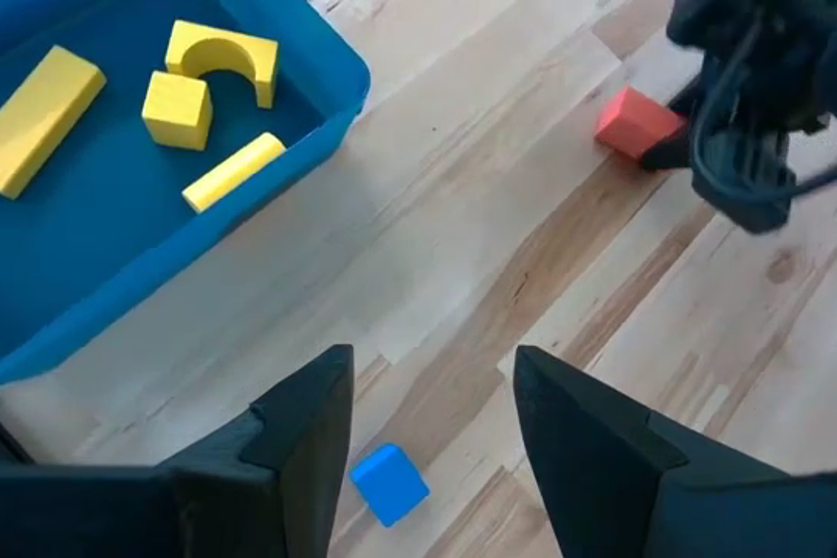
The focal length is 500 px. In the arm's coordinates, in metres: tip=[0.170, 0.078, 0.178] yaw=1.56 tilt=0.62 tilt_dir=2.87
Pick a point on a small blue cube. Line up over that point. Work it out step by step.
Small blue cube: pixel (391, 484)
Spot straight below the gripper: (354, 396)
Error right in the image ≈ 0.017 m
Error up in the image ≈ -0.046 m
Image right, in the arm's axes = (cos(yaw), sin(yaw)) = (cos(1.56), sin(1.56)) = (0.011, 1.000)
Image up, in the arm's axes = (-sin(yaw), cos(yaw)) = (-1.000, 0.011)
Move = error right × image right + error up × image up = 0.017 × (0.011, 1.000) + (-0.046) × (-1.000, 0.011) = (0.046, 0.016) m
New position = tip + move = (0.170, 0.078) + (0.046, 0.016) = (0.216, 0.094) m
Distance to move = √(0.046² + 0.016²) = 0.049 m
Lined up before the move (within 0.02 m)? 0.049 ≥ 0.02, so no
